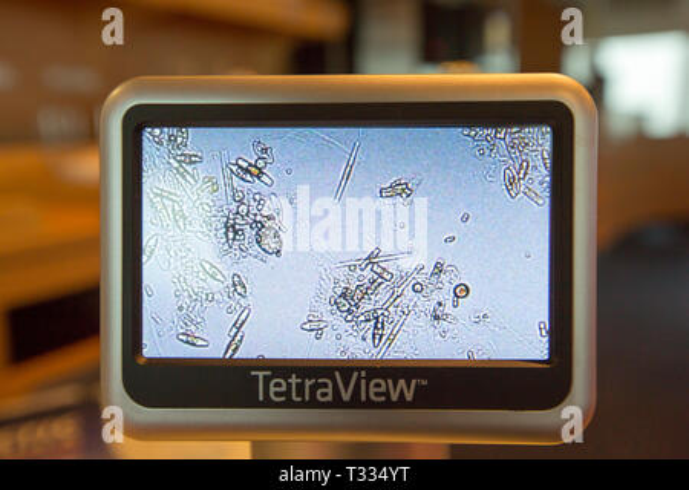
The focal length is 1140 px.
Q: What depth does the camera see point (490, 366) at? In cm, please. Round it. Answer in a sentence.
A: It's 27 cm away.
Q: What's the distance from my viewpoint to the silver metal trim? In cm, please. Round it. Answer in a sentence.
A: Its depth is about 27 cm.
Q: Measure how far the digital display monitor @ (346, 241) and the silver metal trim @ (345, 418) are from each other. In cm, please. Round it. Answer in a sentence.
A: I'd say 4 cm.
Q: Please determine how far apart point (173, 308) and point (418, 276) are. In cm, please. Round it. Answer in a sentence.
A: It's about 6 cm.
